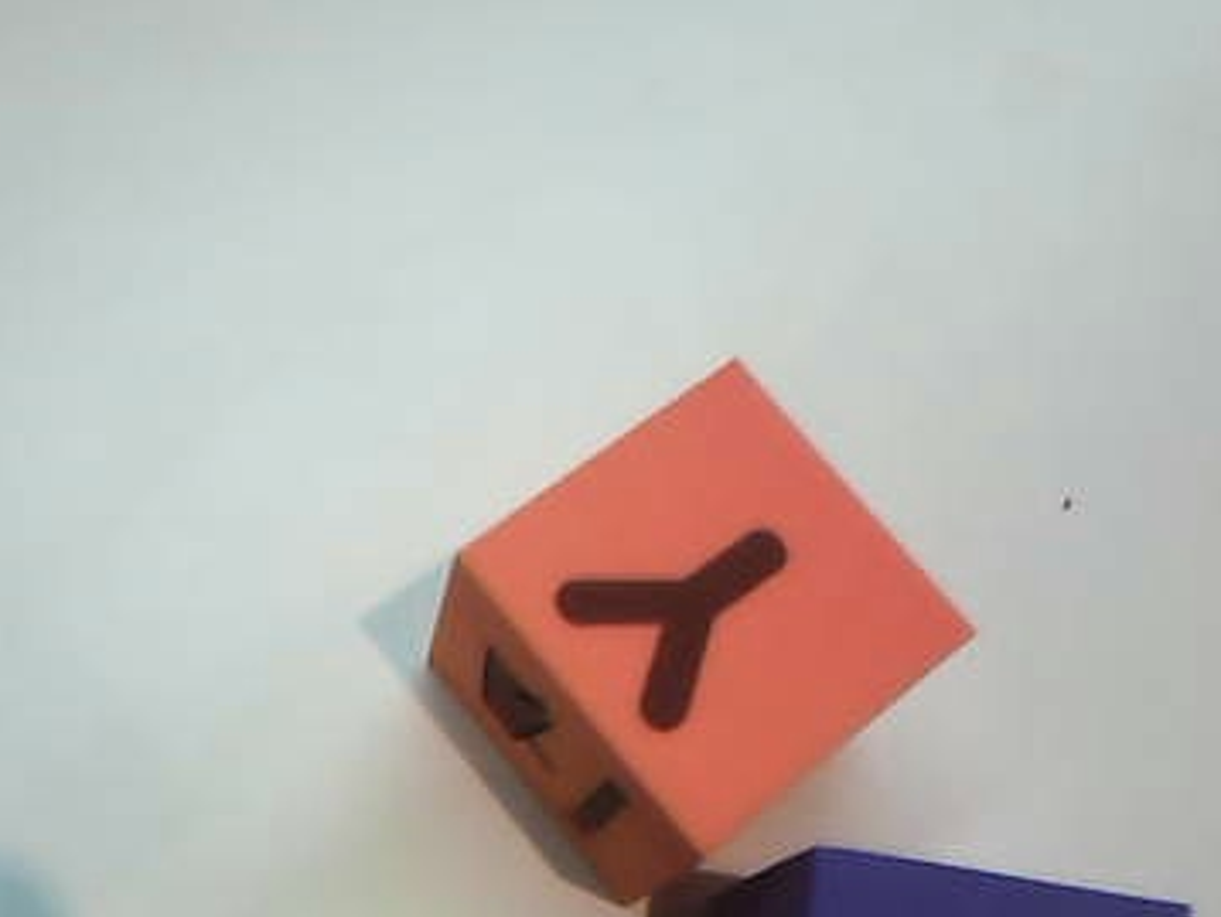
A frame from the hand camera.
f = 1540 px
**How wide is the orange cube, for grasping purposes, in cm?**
I'd say 6.5 centimeters.

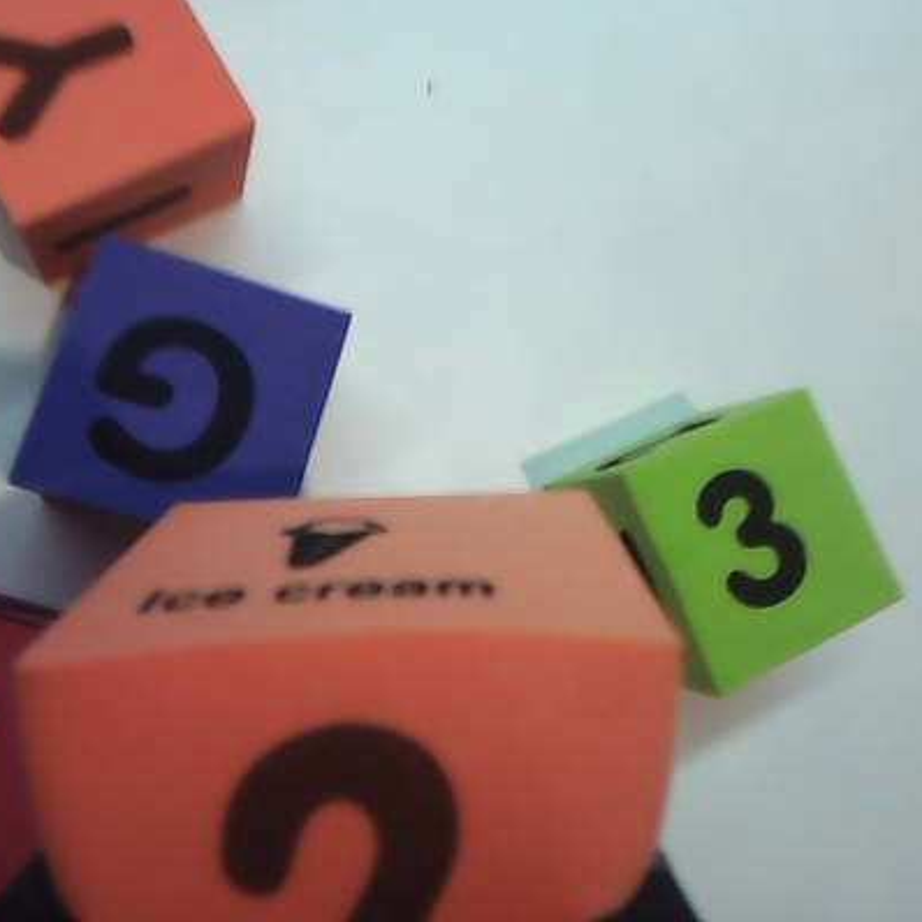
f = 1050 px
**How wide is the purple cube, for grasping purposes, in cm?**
I'd say 4.9 centimeters.

